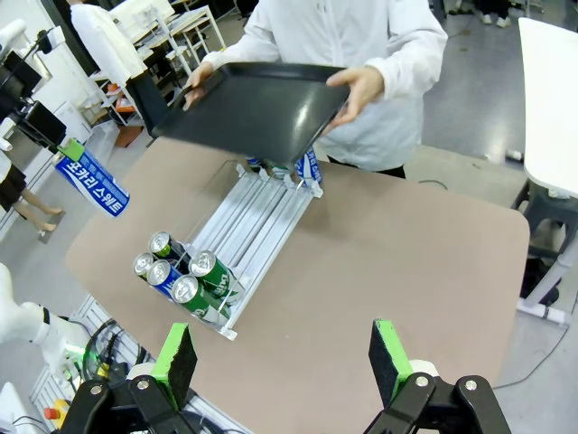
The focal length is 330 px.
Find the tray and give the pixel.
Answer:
(253, 108)

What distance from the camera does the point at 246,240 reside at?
72.1 centimetres

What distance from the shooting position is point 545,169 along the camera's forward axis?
61.3cm

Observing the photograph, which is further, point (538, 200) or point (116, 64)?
point (116, 64)

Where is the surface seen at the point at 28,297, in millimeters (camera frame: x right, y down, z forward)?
(-2370, 652, 2252)

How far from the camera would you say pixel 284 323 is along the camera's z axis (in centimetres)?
59.2

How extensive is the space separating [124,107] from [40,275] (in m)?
1.893

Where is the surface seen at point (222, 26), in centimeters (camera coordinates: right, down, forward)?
(-107.2, -316.3, 449.5)

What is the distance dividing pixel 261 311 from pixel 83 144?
3847 mm

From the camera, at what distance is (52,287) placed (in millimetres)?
2210

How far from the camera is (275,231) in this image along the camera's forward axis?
71.2 centimetres

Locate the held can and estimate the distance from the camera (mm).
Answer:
[93,184], 408 mm

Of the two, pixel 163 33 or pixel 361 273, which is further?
pixel 163 33

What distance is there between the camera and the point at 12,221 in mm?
3193

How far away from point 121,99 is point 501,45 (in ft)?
12.965

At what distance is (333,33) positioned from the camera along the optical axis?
0.587 meters

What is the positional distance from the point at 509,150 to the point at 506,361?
1288 millimetres

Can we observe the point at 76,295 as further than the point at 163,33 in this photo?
No

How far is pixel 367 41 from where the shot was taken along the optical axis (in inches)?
23.06
